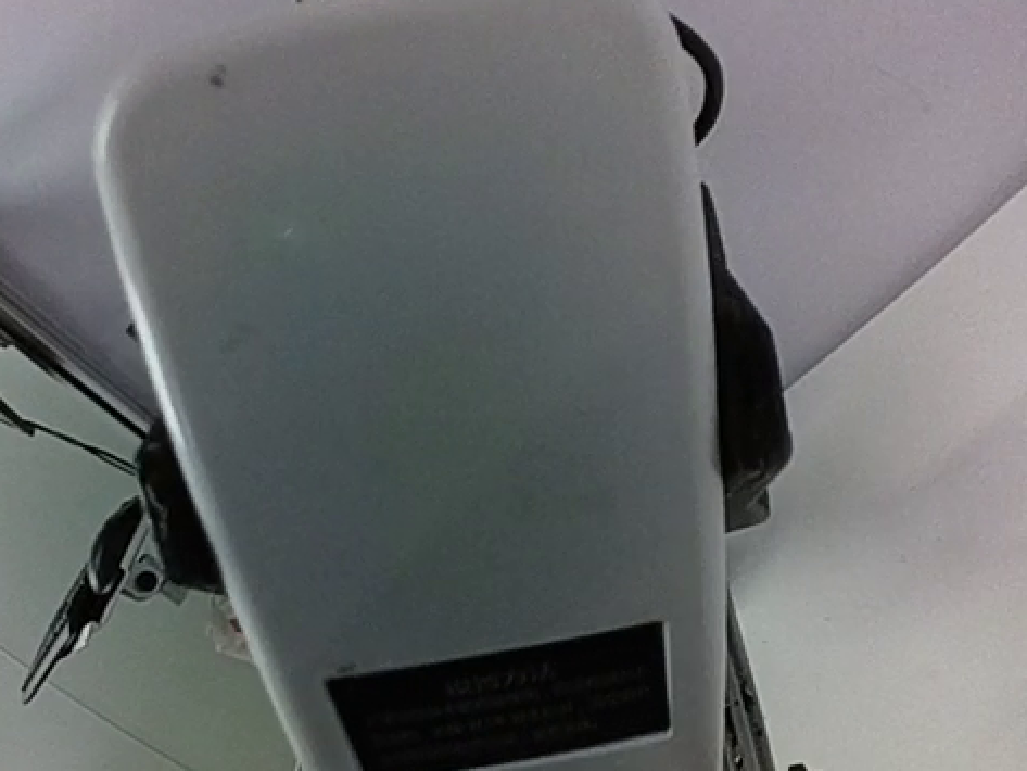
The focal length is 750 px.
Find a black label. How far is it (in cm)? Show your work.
Position in the image: (587, 691)
Edge pixels: (347, 734), (666, 678)
Apparent size = sqrt((666 - 347)^2 + (734 - 678)^2) = 324 px
Real size: about 3.6 cm
Distance from the camera = focal length * real size / apparent size = 750 * 3.6 / 324 = 8.3 cm
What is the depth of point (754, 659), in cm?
47.3
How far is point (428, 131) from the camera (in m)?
0.055
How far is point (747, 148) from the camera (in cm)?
54.1
